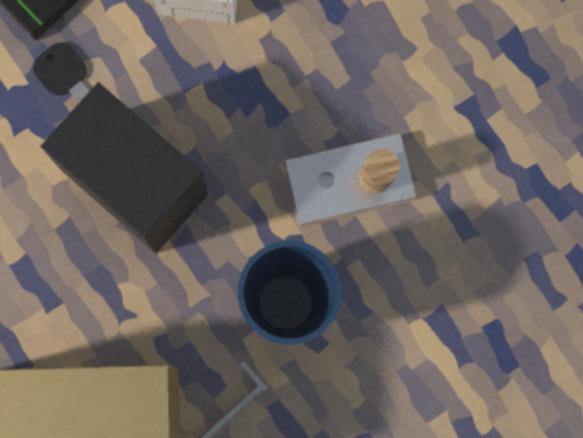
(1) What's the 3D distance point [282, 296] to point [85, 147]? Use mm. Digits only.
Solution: 133
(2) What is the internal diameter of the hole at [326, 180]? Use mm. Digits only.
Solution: 9
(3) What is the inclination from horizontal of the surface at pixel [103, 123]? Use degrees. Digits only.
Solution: 0
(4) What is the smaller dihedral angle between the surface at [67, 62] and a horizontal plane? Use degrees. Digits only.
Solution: 0
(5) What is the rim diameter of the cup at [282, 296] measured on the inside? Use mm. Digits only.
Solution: 44
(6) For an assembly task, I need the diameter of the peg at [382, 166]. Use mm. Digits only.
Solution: 18
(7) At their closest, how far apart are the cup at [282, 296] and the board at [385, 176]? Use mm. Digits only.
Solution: 24
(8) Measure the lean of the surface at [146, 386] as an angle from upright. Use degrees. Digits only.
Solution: 90
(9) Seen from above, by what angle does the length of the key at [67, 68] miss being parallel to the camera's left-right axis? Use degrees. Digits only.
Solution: 49
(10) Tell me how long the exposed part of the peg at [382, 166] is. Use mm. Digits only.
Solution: 29
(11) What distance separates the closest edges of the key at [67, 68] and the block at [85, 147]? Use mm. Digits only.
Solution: 7
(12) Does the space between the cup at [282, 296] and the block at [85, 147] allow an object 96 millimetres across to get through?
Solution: No
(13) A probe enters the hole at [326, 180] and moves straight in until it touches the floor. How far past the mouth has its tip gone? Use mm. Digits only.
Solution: 6
